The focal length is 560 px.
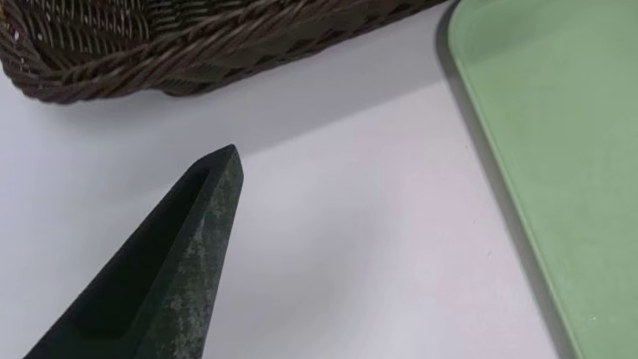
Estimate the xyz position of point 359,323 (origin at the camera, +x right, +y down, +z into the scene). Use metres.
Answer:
(0.023, 0.078, 0.303)

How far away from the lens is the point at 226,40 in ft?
0.829

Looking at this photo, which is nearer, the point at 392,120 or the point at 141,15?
the point at 392,120

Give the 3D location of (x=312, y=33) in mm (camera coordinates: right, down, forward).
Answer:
(-2, -83, 322)

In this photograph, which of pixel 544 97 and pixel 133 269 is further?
pixel 544 97

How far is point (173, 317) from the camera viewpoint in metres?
0.088

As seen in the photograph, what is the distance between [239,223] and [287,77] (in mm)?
95

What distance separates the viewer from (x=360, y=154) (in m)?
0.328

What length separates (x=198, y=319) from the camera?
9.9 centimetres

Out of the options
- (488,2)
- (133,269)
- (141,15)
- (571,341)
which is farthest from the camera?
(141,15)

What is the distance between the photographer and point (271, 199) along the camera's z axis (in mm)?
336

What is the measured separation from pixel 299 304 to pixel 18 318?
17.4cm

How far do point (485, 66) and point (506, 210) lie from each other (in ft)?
0.285

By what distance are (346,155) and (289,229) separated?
54mm

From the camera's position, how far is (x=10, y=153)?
1.293ft

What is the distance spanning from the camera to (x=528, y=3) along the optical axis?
0.321m

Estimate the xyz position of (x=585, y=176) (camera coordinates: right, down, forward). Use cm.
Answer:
(14.6, -0.2, 28.7)

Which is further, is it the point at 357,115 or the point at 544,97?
the point at 357,115

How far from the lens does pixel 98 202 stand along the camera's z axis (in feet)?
1.205

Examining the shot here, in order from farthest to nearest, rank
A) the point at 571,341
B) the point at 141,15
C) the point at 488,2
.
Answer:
the point at 141,15
the point at 488,2
the point at 571,341

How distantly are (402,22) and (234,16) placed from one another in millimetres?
128

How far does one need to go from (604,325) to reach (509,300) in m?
0.050

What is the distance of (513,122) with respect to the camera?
12.02 inches
